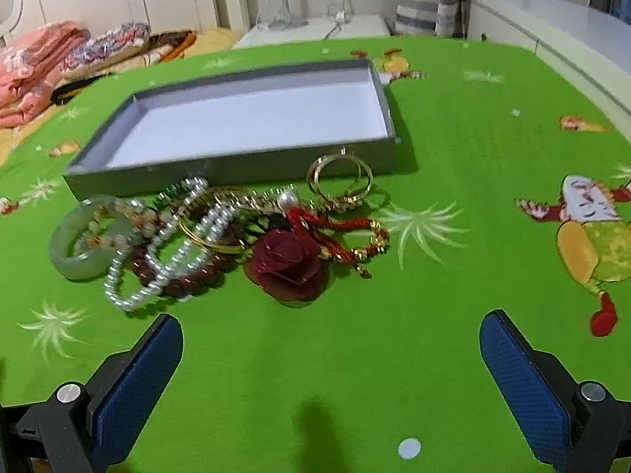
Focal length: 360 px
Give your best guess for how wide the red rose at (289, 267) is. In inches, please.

My estimate is 1.8in.

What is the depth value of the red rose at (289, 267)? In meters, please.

The depth is 0.190m.

